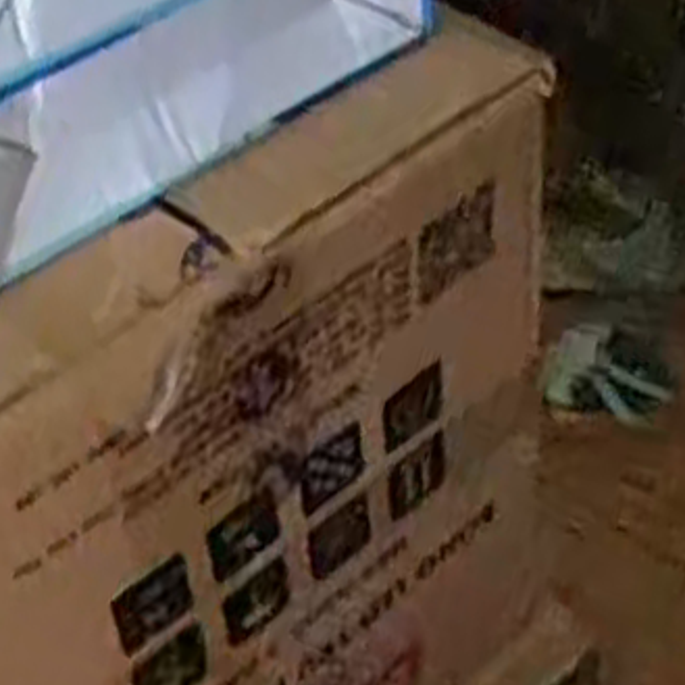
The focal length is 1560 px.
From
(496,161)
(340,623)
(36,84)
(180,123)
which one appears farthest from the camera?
(340,623)

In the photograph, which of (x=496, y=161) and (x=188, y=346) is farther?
(x=496, y=161)

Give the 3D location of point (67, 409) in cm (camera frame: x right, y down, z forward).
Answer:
(-9.1, 2.2, 51.5)

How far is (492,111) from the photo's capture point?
0.61 metres

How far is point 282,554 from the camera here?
656 mm

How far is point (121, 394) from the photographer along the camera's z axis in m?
0.53

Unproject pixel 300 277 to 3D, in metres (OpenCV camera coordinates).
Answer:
(-0.015, -0.024, 0.570)

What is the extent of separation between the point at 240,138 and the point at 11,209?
3.84 inches

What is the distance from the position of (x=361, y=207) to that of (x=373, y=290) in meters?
0.05

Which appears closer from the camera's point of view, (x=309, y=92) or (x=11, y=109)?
(x=11, y=109)

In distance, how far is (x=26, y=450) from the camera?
20.30 inches

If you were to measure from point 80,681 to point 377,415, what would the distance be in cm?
16.2

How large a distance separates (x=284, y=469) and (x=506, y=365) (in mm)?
137

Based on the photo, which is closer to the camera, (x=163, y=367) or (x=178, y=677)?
(x=163, y=367)

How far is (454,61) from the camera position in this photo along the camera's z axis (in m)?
0.63

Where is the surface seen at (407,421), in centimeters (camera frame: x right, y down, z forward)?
(2.8, 3.4, 67.7)

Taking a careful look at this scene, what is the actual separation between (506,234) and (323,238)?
0.12 m

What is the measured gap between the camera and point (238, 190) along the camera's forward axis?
573 mm

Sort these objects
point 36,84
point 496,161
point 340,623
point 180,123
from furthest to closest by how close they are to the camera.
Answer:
point 340,623 > point 496,161 > point 180,123 > point 36,84

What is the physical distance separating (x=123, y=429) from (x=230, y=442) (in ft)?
0.21

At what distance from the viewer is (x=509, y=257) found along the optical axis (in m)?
0.67

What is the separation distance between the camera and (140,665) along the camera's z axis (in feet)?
2.05

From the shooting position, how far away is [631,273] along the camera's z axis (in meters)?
1.04
